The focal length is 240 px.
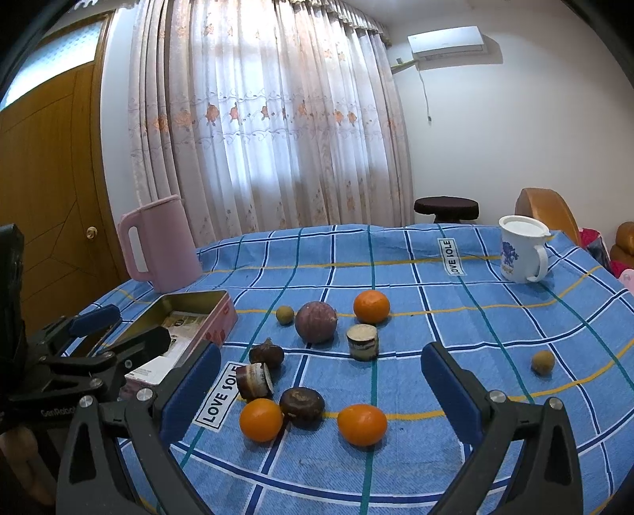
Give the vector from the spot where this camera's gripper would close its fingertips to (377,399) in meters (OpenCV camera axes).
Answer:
(0.052, 0.079, 0.068)

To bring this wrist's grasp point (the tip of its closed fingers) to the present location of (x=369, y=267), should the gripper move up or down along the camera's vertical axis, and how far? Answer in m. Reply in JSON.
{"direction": "up", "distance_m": 0.046}

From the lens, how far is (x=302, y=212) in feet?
5.089

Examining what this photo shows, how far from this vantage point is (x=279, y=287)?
444 mm

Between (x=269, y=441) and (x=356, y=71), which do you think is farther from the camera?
(x=356, y=71)

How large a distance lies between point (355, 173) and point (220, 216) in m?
1.101

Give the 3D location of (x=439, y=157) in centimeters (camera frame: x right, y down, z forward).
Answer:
(122.9, -118.3, 208.6)

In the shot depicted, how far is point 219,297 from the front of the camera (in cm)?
35.9

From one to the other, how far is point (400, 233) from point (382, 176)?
1.793 meters

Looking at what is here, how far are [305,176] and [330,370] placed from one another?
1435 mm

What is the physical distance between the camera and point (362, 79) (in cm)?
162.6

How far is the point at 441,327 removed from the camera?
26.7 cm

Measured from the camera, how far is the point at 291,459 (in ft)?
0.491

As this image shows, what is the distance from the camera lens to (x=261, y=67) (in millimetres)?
1040

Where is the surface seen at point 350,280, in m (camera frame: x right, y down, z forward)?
(0.053, 0.013, 0.422)

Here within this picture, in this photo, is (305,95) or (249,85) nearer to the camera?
(249,85)

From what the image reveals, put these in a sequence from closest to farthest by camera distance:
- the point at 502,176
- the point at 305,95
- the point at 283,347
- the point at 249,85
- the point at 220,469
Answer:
the point at 220,469, the point at 283,347, the point at 249,85, the point at 305,95, the point at 502,176

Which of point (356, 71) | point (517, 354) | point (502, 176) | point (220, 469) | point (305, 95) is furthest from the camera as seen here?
point (502, 176)

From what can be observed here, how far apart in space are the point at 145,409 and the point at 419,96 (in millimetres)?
2856

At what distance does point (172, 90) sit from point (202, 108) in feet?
0.678

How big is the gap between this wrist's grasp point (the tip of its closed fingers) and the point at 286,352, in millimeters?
163

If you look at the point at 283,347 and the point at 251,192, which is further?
the point at 251,192

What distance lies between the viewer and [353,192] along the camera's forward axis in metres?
1.803

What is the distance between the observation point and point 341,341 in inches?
11.12

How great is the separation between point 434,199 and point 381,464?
91.44 inches

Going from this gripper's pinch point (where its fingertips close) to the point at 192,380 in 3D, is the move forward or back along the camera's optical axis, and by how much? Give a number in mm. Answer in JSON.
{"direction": "back", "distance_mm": 51}

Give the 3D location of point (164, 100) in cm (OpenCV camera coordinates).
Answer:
(-74.7, -82.7, 76.5)
